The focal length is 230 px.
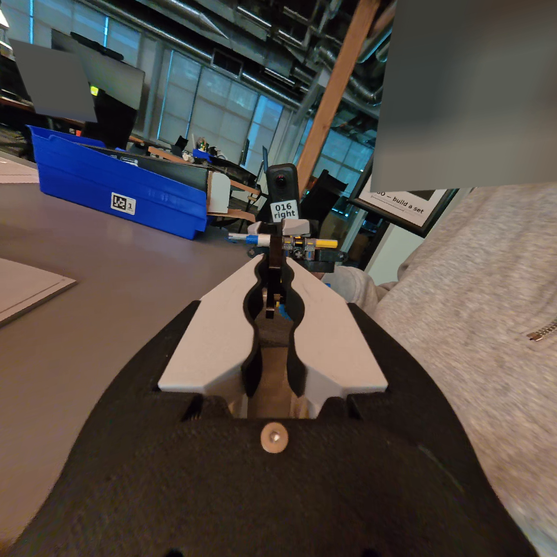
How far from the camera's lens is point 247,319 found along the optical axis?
8.6 centimetres

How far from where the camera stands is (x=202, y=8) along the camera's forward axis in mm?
3809

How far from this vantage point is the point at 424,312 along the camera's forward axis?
9.63 inches

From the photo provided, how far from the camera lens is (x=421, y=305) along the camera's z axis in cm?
25.2

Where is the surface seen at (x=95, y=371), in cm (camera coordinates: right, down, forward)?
(-13.2, 6.7, 16.8)

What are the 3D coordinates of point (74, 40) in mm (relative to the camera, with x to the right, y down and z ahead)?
(-3748, -4379, 4304)

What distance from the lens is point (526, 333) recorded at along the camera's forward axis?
0.170 metres

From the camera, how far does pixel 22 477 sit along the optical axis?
11.1 centimetres

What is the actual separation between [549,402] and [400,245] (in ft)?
9.909

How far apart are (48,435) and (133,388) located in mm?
121

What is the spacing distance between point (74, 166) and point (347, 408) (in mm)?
545

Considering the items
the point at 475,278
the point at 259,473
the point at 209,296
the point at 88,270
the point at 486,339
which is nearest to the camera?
the point at 259,473

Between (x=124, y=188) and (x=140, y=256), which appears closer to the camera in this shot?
(x=140, y=256)

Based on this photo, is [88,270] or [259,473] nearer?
[259,473]

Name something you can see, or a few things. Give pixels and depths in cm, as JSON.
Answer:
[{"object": "small lego assembly", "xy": [296, 244], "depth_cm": 16.3}, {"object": "blue bin", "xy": [120, 186], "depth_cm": 41.9}, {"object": "grey sweatshirt", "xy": [452, 301], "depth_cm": 23.0}, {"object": "grey table", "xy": [120, 286], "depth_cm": 26.4}]

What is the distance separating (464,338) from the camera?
0.655ft

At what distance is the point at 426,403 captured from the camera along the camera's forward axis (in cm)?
6.0

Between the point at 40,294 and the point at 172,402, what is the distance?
23.6cm
